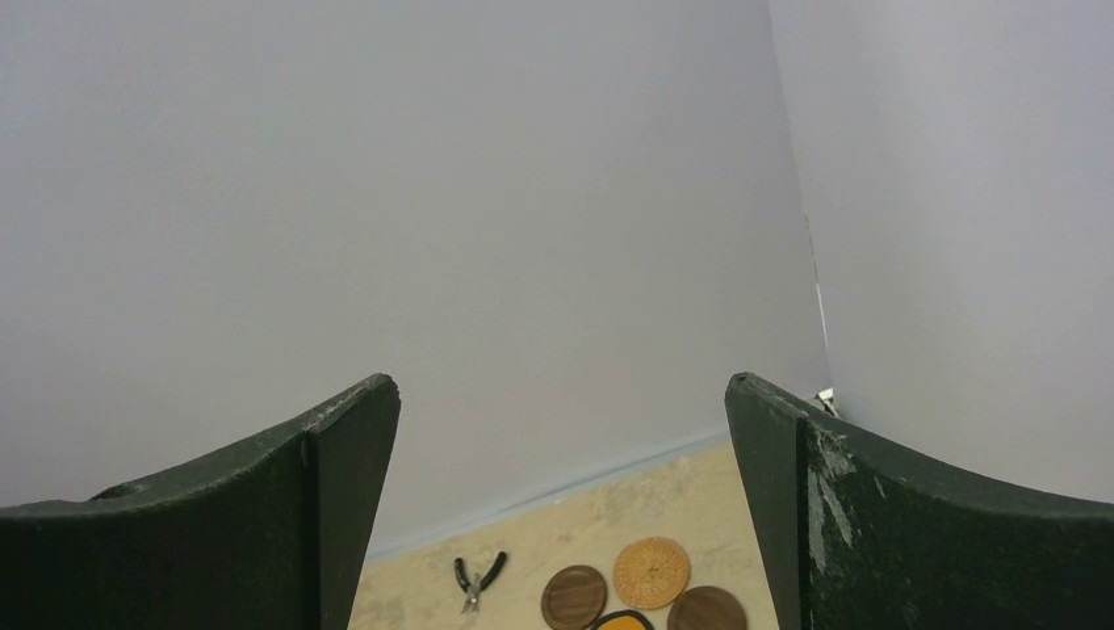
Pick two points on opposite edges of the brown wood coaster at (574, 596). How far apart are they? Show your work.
True size ~ 8.8 cm
Edge pixels: (541, 597), (606, 597)
Size in the image = 606 - 541 = 65 px
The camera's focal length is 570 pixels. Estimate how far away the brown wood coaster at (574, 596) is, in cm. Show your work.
Distance from the camera = focal length * true size / size in the image = 570 * 8.8 / 65 = 77.2 cm
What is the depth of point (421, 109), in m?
0.620
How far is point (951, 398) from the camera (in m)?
0.507
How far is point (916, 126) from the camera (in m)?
0.417
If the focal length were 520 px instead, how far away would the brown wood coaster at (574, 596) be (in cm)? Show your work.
Distance from the camera = focal length * true size / size in the image = 520 * 8.8 / 65 = 70.4 cm
